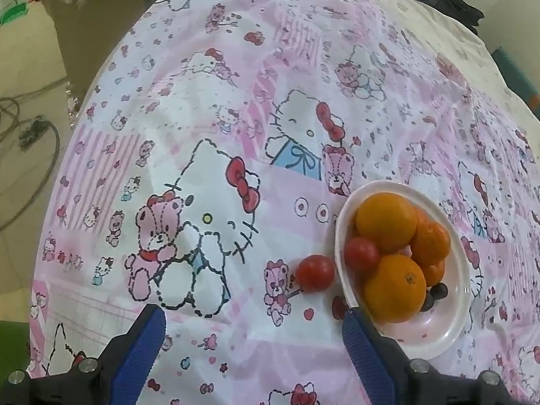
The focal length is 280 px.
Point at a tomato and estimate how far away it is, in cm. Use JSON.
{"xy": [314, 272], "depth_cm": 21.3}
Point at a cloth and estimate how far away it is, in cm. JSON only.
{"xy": [289, 92], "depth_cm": 30.3}
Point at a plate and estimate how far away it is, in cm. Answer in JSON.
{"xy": [431, 332], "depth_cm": 23.8}
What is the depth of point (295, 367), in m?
0.20
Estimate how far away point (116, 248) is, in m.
0.19
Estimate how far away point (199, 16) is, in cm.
26.5
